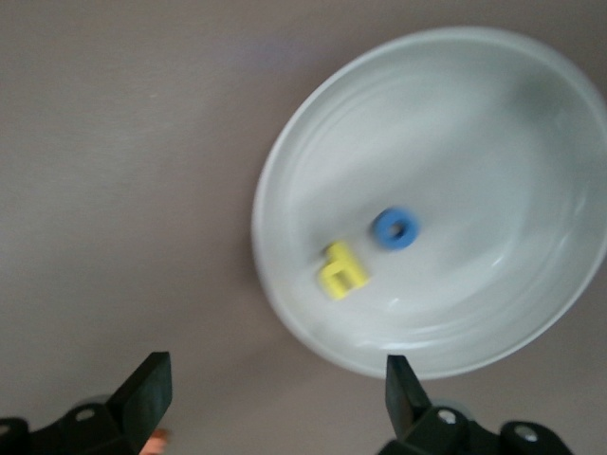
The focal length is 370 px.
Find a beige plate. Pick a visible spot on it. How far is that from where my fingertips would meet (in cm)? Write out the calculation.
Where the fingertips would meet: at (281, 362), depth ≈ 16.4 cm
Beige plate: at (474, 114), depth ≈ 19.7 cm
Forward = object depth - fingertip depth = 19.7 - 16.4 = 3.3 cm
Right of the fingertips ≈ 10.2 cm
Down from the fingertips ≈ -12.2 cm
Distance = √(forward² + right² + down²) = √(3.3² + 10.2² + (-12.2)²) = 16.2 cm
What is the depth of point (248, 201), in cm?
22.0
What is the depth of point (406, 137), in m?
0.202
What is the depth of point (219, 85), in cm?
19.8
